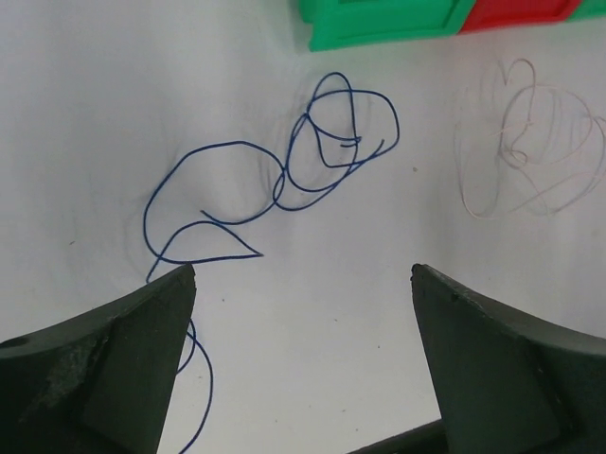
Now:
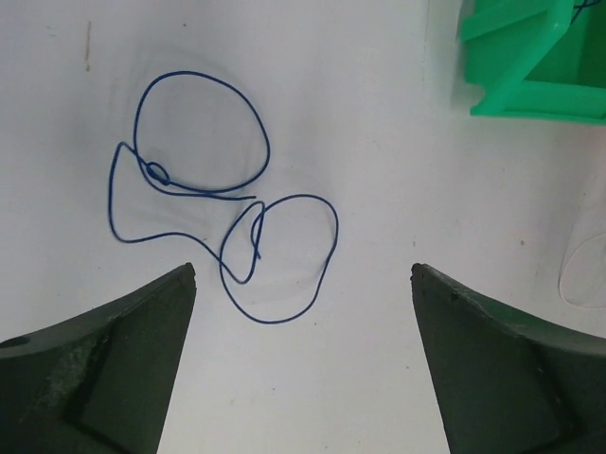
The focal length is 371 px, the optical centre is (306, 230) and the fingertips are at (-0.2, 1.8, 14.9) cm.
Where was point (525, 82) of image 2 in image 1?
[343, 6]
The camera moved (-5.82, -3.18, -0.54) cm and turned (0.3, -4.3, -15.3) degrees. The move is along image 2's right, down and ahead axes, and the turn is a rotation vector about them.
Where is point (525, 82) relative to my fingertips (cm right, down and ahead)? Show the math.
Same point in image 1: (343, 6)
Lens distortion: small
With the camera's turn undone = (343, 6) rotated by (-0.3, 4.3, 15.3) degrees = (430, 27)
Shift in x = 430 - 525 = -95 px
Pixels from centre = 430 - 306 = 124 px
Depth = (focal length * move right - pixels from centre * move ahead) / shift = (371 * (-5.82) - 124 * (-0.54)) / (-95) = (-2159.22 - (-66.96)) / (-95) = -2092.26 / (-95) = 22.0 cm
Right of the camera ~ 13.1 cm
Down from the camera ~ -8.9 cm
From the fingertips = (right, down, depth) - fingertips = (13.1, -8.9, 22.0) - (-0.2, 1.8, 14.9) = (13.3, -10.7, 7.1) cm
If I closed now, would that point be between the fingertips? no
